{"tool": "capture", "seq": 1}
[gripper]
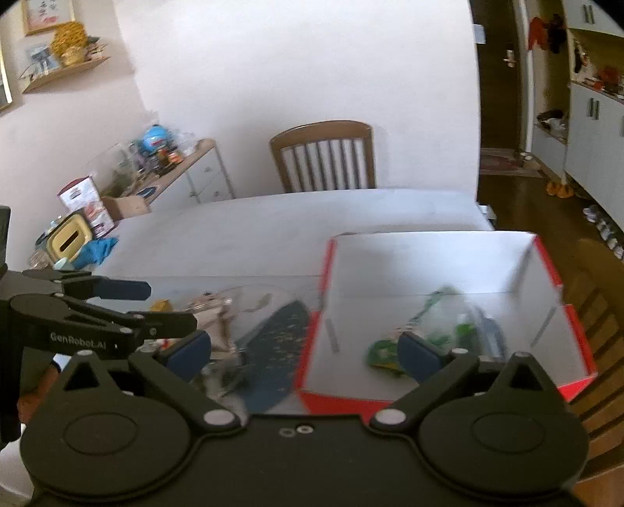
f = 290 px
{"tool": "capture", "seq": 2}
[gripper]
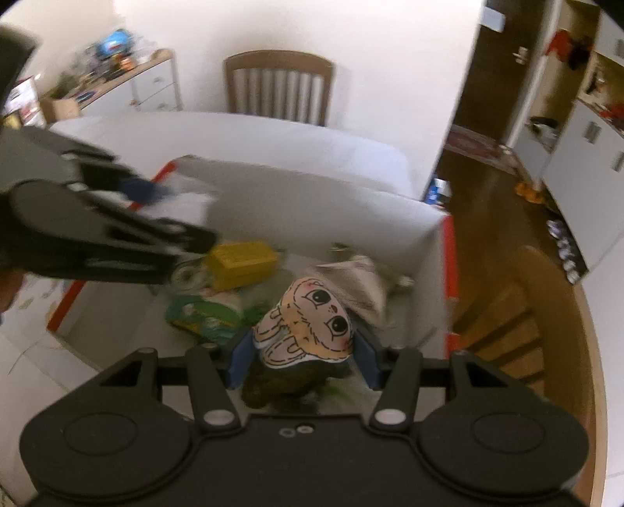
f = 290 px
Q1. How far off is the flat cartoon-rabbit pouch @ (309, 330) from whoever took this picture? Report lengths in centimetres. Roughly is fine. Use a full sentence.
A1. The camera's distance to the flat cartoon-rabbit pouch @ (309, 330) comes out to 14 cm.

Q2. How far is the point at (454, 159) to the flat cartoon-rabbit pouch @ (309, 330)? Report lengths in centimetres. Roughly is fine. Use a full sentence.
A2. The distance of the point at (454, 159) from the flat cartoon-rabbit pouch @ (309, 330) is about 240 cm.

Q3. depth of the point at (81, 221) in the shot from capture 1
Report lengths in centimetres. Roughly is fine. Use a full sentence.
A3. The point at (81, 221) in the shot from capture 1 sits 77 cm from the camera.

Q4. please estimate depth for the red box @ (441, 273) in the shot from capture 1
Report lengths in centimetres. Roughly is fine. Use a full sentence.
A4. The depth at the red box @ (441, 273) in the shot from capture 1 is 37 cm.

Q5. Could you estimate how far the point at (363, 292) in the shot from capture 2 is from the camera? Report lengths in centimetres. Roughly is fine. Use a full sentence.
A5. As far as I can tell, the point at (363, 292) in the shot from capture 2 is 26 cm from the camera.

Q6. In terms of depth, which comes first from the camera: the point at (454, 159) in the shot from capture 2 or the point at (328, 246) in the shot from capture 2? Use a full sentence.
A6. Looking at the point at (454, 159) in the shot from capture 2 and the point at (328, 246) in the shot from capture 2, the camera sits closer to the point at (328, 246) in the shot from capture 2.

